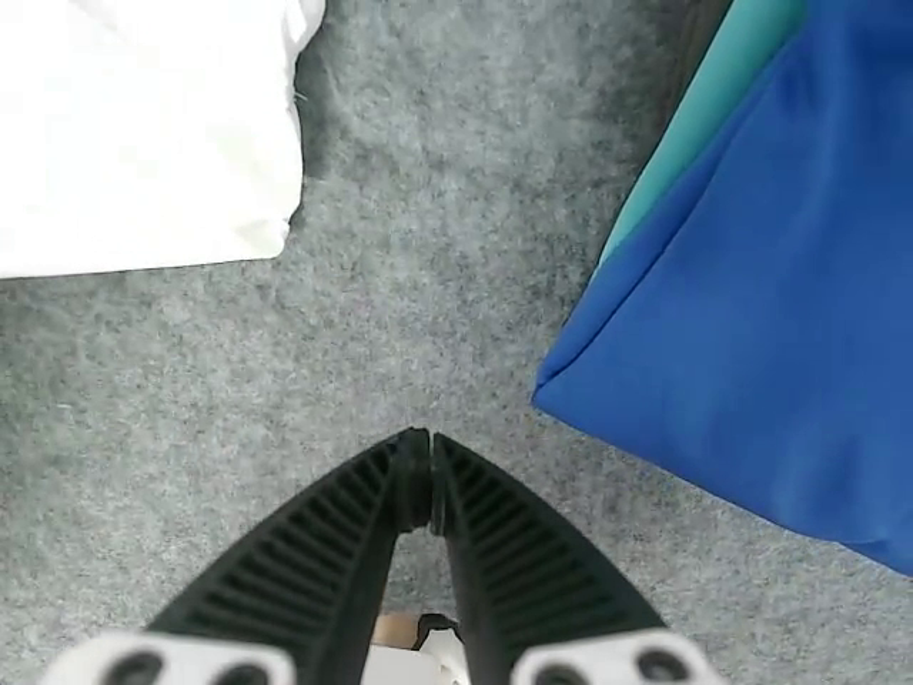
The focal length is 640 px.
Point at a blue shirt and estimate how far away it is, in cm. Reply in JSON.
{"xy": [771, 316], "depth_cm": 16.3}
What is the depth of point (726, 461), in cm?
18.2
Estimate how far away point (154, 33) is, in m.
0.20
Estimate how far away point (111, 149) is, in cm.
20.8
